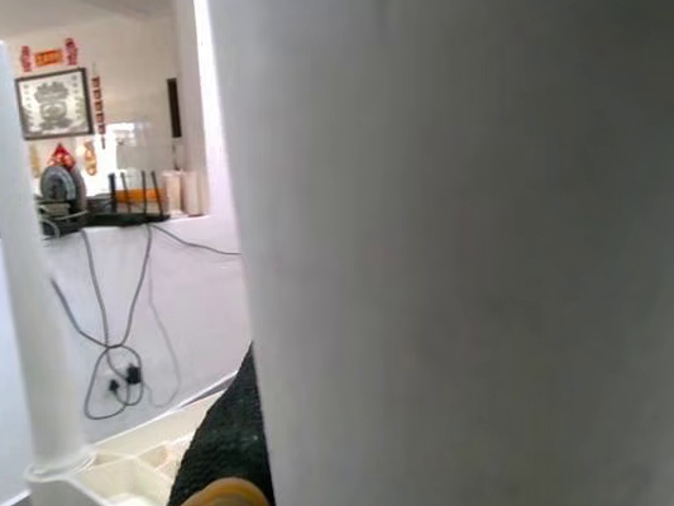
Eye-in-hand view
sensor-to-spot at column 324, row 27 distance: 1.7 in
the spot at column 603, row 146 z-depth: 1.6 in
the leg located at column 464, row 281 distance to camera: 1.9 in
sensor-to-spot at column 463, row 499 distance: 2.2 in
